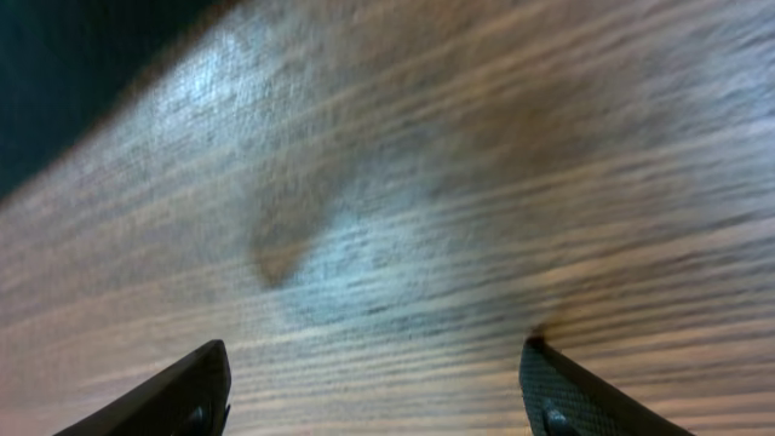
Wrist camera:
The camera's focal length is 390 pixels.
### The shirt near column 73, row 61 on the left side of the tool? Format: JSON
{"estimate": true}

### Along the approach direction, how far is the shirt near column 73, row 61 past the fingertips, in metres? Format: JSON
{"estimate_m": 0.006}

